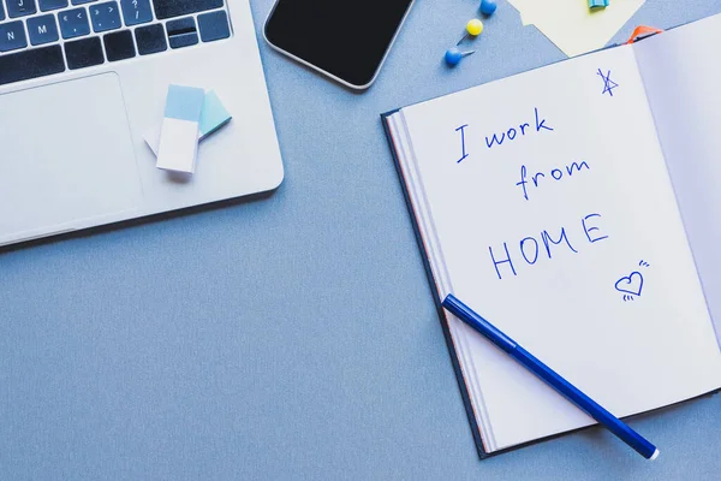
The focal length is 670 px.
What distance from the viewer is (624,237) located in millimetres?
488

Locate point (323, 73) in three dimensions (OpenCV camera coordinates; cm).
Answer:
(-3, -12, 49)

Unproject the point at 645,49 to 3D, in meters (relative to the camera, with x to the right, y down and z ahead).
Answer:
(0.21, -0.14, 0.48)

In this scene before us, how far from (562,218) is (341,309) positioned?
18 centimetres

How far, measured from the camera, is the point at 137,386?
1.63 ft

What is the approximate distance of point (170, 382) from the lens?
50 centimetres

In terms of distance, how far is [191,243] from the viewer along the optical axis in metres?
0.50

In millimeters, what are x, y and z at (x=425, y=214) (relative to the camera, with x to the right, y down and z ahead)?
(48, -19, 491)

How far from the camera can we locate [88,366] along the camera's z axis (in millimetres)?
496

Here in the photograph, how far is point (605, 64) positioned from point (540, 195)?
4.2 inches

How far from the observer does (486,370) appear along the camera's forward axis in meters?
0.49

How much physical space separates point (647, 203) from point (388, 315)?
0.21 m

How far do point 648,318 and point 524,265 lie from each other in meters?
0.10

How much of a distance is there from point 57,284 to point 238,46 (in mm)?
222

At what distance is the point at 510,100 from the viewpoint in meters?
0.49

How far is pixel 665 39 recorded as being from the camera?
18.7 inches

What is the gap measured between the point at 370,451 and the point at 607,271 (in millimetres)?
219

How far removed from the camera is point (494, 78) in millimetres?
503
